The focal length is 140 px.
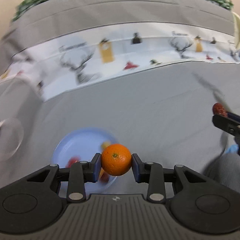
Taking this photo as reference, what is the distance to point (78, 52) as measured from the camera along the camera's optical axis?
0.59 metres

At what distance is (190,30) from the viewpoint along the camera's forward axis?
25.33 inches

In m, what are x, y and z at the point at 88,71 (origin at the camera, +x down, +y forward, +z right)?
(-0.242, 0.636, -0.154)

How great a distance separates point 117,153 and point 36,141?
0.36 metres

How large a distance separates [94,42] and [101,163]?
630 mm

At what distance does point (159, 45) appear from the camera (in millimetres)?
675

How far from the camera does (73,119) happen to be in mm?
471

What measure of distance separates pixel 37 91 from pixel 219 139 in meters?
0.72

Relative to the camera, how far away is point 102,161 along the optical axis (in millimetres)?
137

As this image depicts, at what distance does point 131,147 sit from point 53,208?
356 mm

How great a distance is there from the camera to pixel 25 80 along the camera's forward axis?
16.69 inches

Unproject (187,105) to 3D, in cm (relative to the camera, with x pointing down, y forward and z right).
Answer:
(-5.8, 49.0, 26.3)

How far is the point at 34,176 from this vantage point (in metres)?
0.07

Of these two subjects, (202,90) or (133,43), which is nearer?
(202,90)

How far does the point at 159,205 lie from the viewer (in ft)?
0.17

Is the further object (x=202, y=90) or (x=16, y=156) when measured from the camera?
(x=202, y=90)

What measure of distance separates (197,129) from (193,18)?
726 millimetres

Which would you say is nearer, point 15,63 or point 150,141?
point 150,141

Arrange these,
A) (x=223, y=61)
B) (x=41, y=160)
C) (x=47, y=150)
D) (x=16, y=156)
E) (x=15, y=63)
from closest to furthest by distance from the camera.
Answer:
(x=16, y=156) → (x=41, y=160) → (x=47, y=150) → (x=15, y=63) → (x=223, y=61)

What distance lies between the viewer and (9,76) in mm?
427

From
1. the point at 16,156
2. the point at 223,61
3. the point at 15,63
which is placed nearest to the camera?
the point at 16,156

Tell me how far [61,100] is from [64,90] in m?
0.08

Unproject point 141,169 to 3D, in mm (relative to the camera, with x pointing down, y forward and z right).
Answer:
(39, 103, 17)
